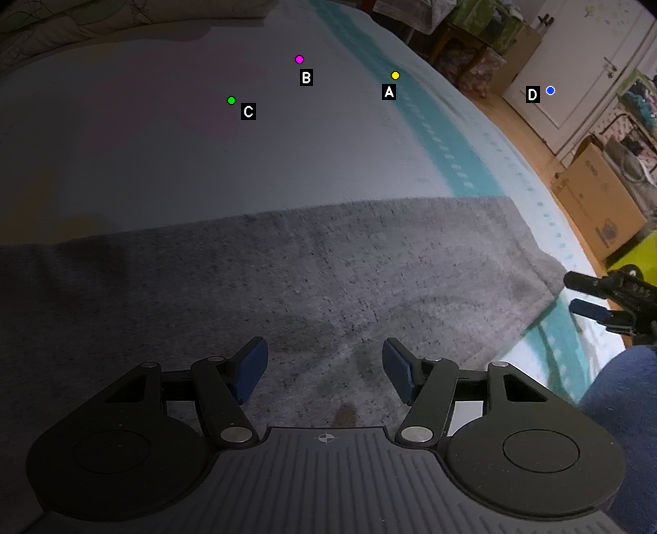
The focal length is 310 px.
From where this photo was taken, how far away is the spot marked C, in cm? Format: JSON {"value_cm": 23.6}
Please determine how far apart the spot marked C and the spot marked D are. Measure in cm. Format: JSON {"value_cm": 224.3}
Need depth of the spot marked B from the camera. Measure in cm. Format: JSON {"value_cm": 32.3}
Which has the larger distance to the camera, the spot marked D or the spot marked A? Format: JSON {"value": "spot marked D"}
